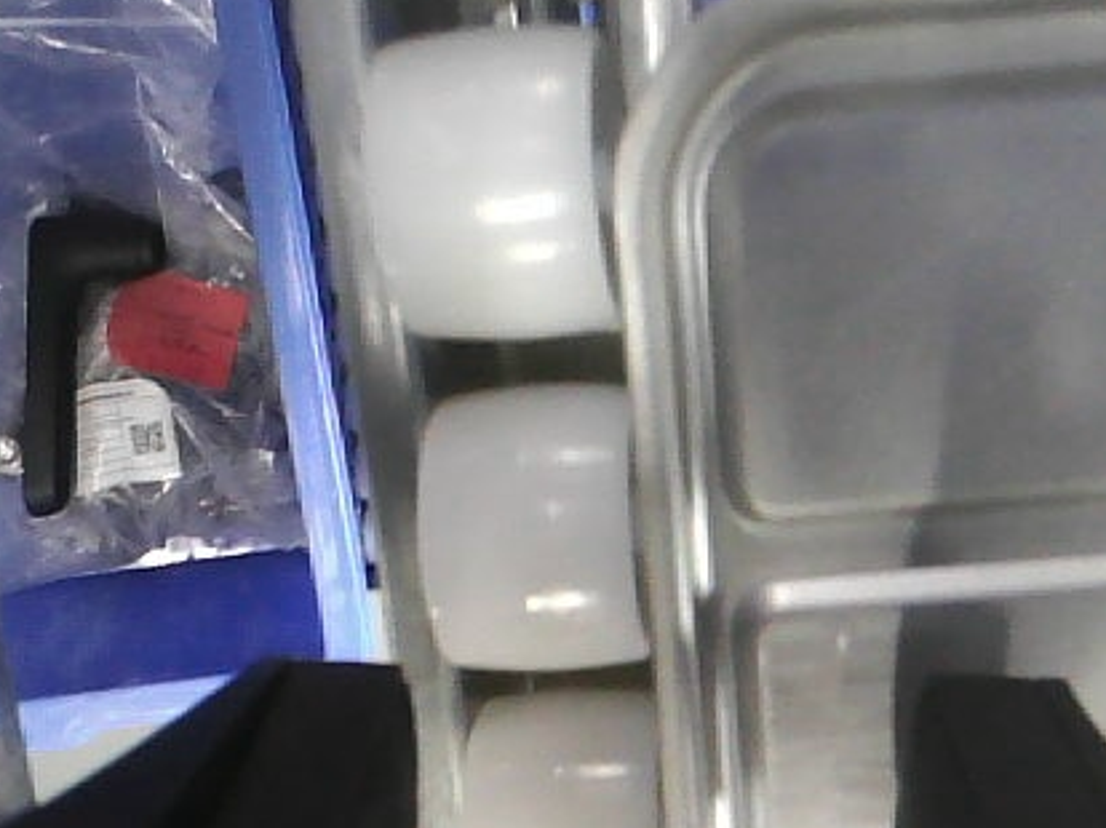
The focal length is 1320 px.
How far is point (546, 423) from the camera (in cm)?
12.4
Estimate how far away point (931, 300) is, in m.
0.114
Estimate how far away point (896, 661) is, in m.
0.122
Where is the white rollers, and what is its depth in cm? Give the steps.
Position in the image: (530, 522)
Edge pixels: (515, 389), (538, 671)
Apparent span = √((538 − 515)² + (671 − 389)²) = 283 px
Actual span ≈ 2.8 cm
Distance = focal length × actual span / apparent span = 1320 × 2.8 / 283 = 13.1 cm
